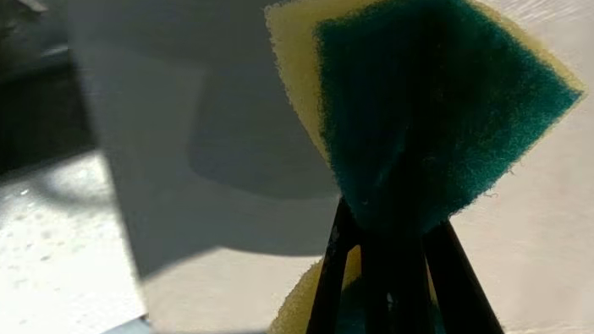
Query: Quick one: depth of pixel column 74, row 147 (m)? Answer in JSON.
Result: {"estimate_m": 0.282}
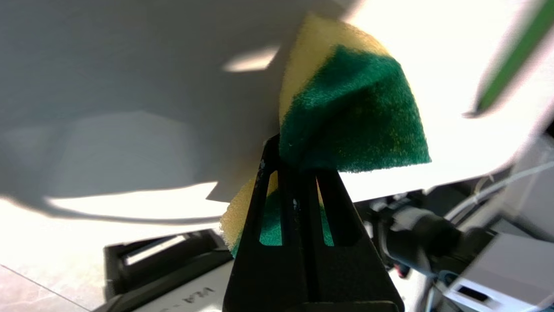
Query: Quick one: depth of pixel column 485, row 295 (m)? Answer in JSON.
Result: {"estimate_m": 0.390}
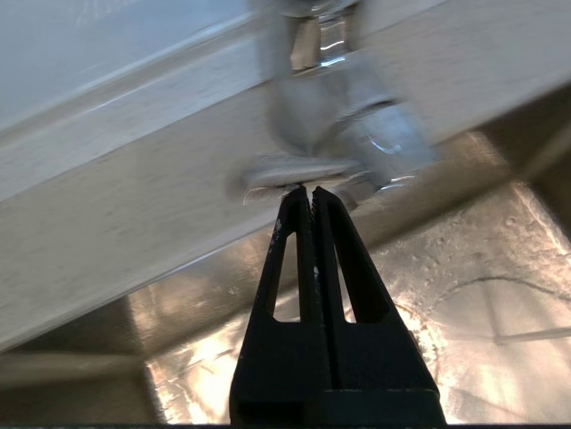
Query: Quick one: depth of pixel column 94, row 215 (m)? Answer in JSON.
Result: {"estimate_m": 0.277}
